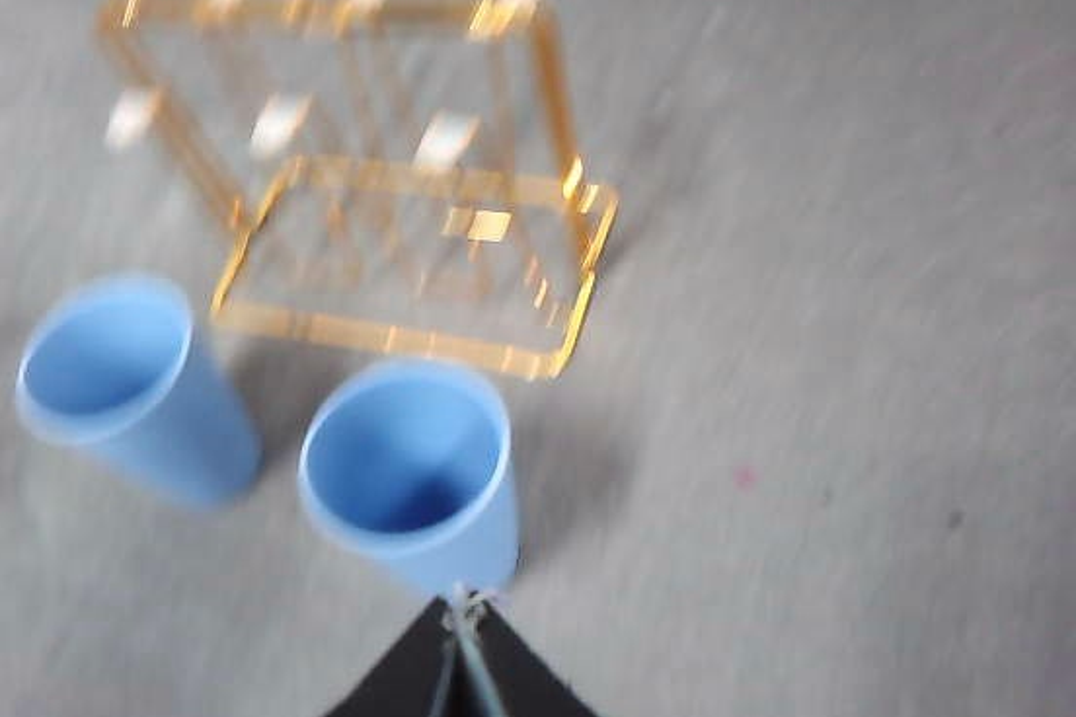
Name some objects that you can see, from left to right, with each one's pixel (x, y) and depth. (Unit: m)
blue plastic cup: [119, 373], 0.451 m
blue plastic cup: [406, 466], 0.416 m

